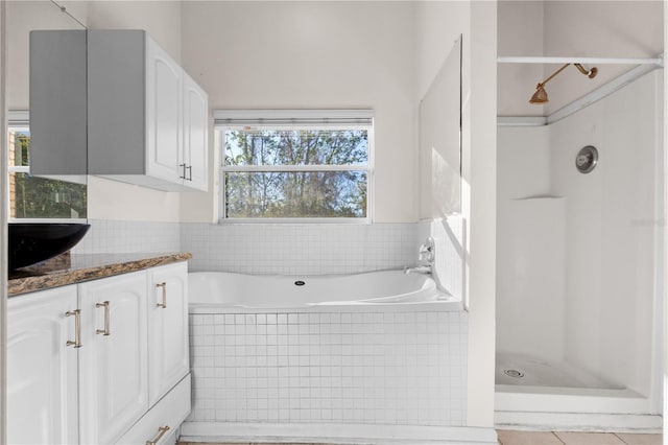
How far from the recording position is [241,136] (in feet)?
10.7

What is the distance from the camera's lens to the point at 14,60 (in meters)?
1.44

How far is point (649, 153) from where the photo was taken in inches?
75.5

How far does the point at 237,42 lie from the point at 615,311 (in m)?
3.14

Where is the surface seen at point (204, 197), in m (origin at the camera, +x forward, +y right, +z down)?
(3.17, -1.03, -0.20)

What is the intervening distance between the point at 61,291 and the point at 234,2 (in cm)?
289

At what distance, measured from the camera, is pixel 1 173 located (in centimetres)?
34

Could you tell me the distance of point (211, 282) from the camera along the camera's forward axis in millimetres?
2939

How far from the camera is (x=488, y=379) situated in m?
1.85

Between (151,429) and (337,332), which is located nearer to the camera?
(151,429)

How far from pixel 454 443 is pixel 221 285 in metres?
1.88

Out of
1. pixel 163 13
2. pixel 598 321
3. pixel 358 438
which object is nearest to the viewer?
pixel 358 438

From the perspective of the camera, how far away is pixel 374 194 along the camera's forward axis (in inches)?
125

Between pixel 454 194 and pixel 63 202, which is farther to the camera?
pixel 454 194

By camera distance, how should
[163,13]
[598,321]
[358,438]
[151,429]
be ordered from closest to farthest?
[151,429], [358,438], [598,321], [163,13]

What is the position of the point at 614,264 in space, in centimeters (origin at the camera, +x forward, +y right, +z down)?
(217, 152, 23)

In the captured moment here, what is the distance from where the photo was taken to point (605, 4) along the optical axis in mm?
2219

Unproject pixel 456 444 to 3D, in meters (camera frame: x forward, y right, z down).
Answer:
(1.82, 0.56, 1.01)

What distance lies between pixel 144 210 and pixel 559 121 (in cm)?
282

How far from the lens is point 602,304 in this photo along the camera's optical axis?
228 cm

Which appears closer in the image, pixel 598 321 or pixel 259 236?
pixel 598 321

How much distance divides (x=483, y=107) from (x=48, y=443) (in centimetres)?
197

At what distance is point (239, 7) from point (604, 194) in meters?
2.89
